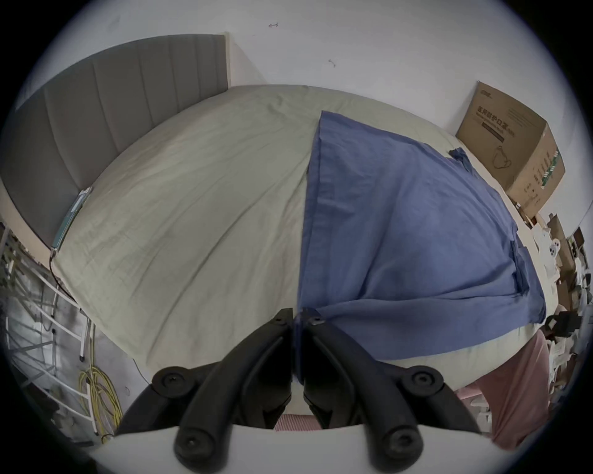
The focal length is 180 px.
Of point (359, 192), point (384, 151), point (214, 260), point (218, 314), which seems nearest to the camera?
point (218, 314)

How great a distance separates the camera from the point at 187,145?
10.35 inches

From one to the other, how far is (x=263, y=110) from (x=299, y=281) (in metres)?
0.45

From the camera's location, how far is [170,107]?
402 millimetres

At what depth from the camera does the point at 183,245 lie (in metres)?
0.14

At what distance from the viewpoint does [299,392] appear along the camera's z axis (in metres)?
0.09

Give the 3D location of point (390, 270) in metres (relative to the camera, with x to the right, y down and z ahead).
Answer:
(0.088, 0.031, 0.149)

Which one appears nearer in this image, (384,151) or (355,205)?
(355,205)

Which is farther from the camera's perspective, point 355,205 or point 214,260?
point 355,205

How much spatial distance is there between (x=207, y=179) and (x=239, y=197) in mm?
62

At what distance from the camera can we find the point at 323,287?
0.458 ft

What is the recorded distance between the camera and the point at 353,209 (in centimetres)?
18.8

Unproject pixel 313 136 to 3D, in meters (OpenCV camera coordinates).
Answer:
(0.031, -0.188, 0.289)

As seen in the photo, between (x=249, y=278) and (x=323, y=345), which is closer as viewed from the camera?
(x=323, y=345)

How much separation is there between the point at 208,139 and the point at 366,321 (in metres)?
0.37

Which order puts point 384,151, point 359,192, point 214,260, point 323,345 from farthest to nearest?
point 384,151, point 359,192, point 214,260, point 323,345

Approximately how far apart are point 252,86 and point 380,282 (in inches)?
42.44

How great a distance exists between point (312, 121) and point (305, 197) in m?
0.27

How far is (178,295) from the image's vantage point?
0.380ft

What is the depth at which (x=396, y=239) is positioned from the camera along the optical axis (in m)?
0.17

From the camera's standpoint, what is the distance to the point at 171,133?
0.31 meters

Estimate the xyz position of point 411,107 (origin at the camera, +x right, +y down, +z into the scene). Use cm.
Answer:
(68.8, -78.4, 71.2)

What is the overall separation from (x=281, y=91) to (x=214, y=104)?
1.002 ft
